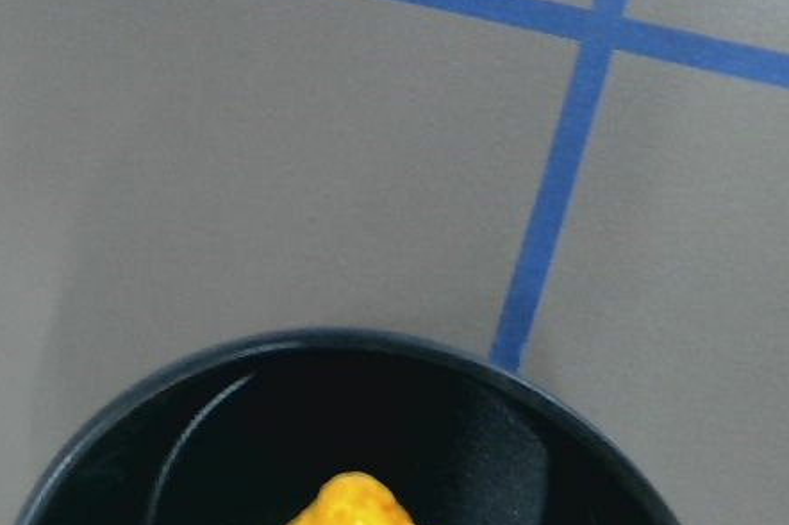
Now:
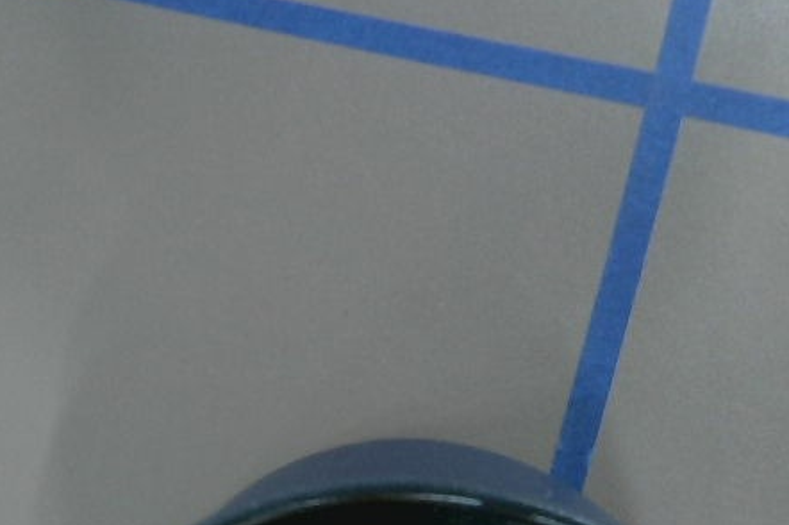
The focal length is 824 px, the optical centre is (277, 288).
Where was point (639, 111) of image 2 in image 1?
[576, 44]
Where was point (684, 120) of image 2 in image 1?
[615, 52]
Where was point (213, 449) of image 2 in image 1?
[191, 340]
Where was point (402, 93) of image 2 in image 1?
[367, 25]
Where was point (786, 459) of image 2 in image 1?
[693, 354]
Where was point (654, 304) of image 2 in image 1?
[582, 216]
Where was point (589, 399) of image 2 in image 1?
[523, 299]
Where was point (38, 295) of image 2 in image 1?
[38, 202]
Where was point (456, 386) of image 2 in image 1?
[406, 287]
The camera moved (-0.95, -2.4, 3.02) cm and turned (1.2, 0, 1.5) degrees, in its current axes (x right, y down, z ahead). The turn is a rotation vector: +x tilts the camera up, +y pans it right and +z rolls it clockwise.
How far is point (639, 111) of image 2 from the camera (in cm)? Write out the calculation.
Match in image 1: (576, 44)
Lens distortion: small
With the camera's turn undone = (576, 44) rotated by (-1.2, 0, -1.5) degrees = (568, 55)
Disparity in x = 568 - 639 = -71 px
Pixels from centre = 568 - 277 = 291 px
Depth = (focal length * move right - pixels from centre * move ahead) / disparity = (824 * (-0.95) - 291 * 3.02) / (-71) = (-782.8 - 878.82) / (-71) = -1661.62 / (-71) = 23.4 cm
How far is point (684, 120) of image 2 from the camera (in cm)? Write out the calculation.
Match in image 1: (615, 52)
Lens distortion: small
With the camera's turn undone = (615, 52) rotated by (-1.2, 0, -1.5) degrees = (607, 62)
Disparity in x = 607 - 684 = -77 px
Pixels from centre = 607 - 277 = 330 px
Depth = (focal length * move right - pixels from centre * move ahead) / disparity = (824 * (-0.95) - 330 * 3.02) / (-77) = (-782.8 - 996.6) / (-77) = -1779.4 / (-77) = 23.1 cm
